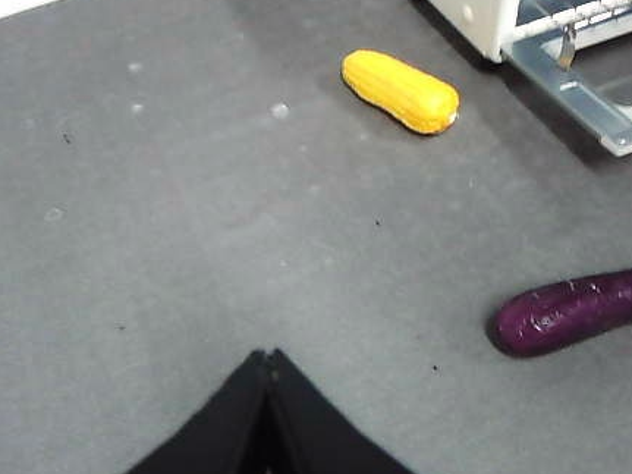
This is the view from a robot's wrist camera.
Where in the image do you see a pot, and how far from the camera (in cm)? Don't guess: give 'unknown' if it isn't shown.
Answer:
unknown
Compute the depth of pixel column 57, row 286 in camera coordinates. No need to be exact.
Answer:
52 centimeters
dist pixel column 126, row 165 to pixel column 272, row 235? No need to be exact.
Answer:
17 centimeters
